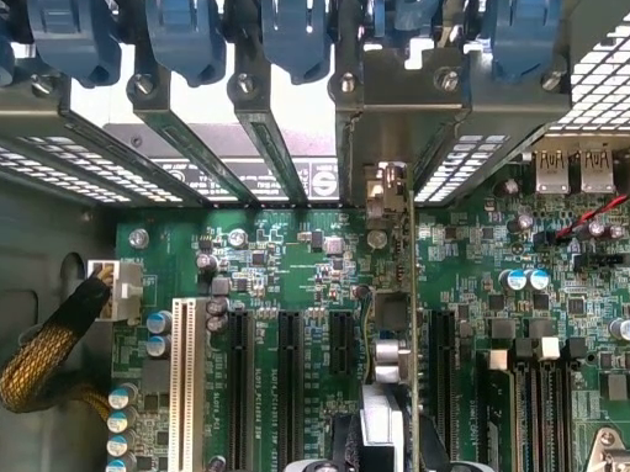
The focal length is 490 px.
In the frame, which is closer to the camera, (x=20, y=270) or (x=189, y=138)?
(x=189, y=138)

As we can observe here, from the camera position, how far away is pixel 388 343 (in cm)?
14.0

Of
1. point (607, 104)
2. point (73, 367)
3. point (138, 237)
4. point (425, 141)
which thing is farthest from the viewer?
point (138, 237)

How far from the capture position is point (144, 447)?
0.650 feet

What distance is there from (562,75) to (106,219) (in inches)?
7.23

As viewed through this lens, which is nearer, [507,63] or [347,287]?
[507,63]

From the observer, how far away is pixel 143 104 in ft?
0.33

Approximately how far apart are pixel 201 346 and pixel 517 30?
0.16 metres

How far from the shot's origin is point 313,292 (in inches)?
8.00

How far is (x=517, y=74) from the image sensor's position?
9.1 centimetres

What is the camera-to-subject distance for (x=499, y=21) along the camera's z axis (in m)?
0.08

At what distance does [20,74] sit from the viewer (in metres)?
0.10

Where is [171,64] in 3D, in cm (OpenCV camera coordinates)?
(-2.6, -3.1, 9.1)

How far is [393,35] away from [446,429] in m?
0.16

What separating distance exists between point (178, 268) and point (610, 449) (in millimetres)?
193

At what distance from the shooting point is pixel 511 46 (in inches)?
3.34

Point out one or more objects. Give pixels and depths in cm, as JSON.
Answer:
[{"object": "gpu", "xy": [391, 318], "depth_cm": 14.6}]

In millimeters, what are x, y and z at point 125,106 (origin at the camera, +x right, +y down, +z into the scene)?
(-41, -28, 107)
